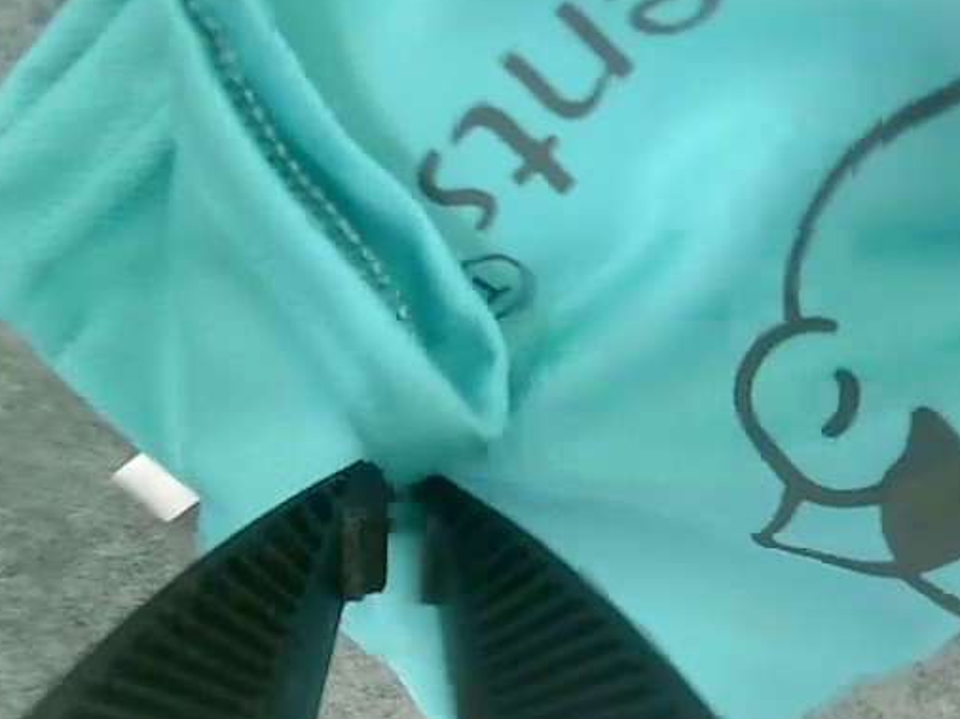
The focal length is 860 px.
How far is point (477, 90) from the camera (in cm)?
12.9
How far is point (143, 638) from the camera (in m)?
0.092
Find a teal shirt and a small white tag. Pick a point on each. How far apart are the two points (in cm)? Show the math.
Teal shirt: at (606, 209), depth ≈ 13.8 cm
Small white tag: at (154, 488), depth ≈ 18.2 cm
Gap across the image ≈ 10.1 cm
Depth gap = 18.2 - 13.8 = 4.4 cm
Distance = sqrt(gap across the image^2 + depth gap^2) = sqrt(10.1^2 + 4.4^2) = 11.0 cm
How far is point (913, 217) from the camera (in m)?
0.139
